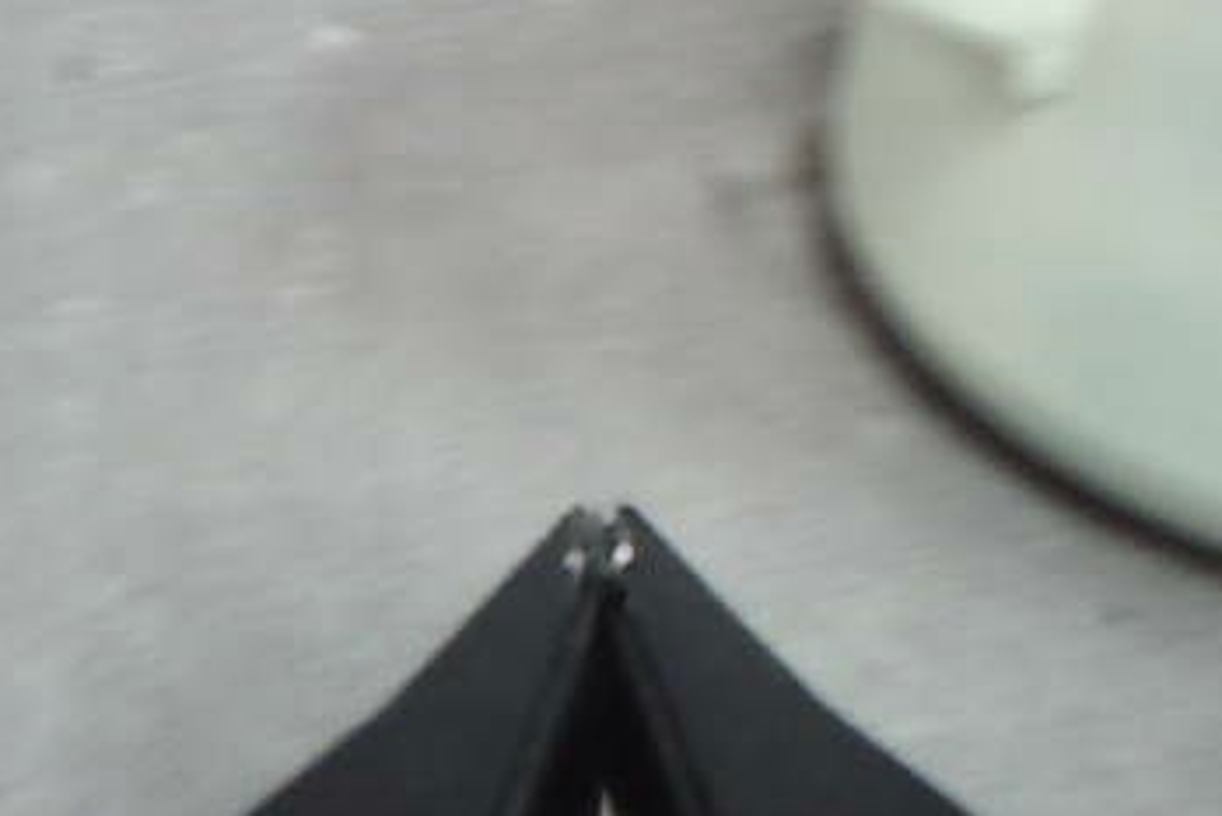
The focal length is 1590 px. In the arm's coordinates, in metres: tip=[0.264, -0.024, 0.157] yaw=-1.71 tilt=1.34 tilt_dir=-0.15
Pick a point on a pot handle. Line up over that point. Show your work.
Pot handle: at (1013, 8)
Spot straight below the gripper: below the picture
Error right in the picture ≈ 0.075 m
Error up in the picture ≈ 0.165 m
Picture right, in the arm's axes = (cos(yaw), sin(yaw)) = (cos(-1.71), sin(-1.71)) = (-0.139, -0.990)
Picture up, in the arm's axes = (-sin(yaw), cos(yaw)) = (0.990, -0.139)
Move = error right × picture right + error up × picture up = 0.075 × (-0.139, -0.990) + 0.165 × (0.990, -0.139) = (0.153, -0.097) m
New position = tip + move = (0.264, -0.024) + (0.153, -0.097) = (0.417, -0.121) m
Distance to move = √(0.153² + (-0.097)²) = 0.181 m
Already lined up (within 0.02 m)? 0.181 ≥ 0.02, so no
